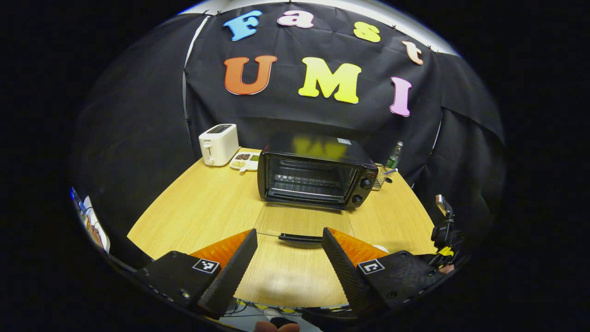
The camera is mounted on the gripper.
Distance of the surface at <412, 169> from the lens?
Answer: Roughly 79.9 centimetres.
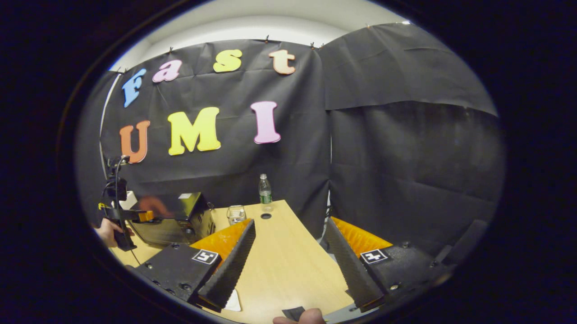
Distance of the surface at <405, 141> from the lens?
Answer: Roughly 49.4 centimetres.
